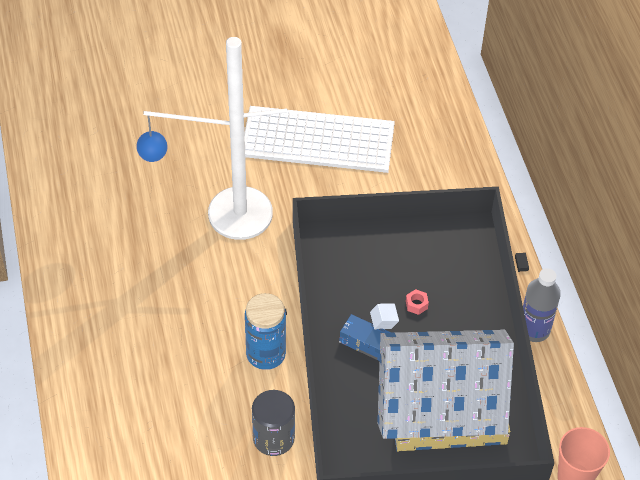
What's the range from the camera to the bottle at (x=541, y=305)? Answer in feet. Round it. 9
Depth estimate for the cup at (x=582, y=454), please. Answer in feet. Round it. 8
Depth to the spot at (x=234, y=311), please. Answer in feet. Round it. 9
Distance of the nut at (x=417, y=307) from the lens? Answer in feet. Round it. 9
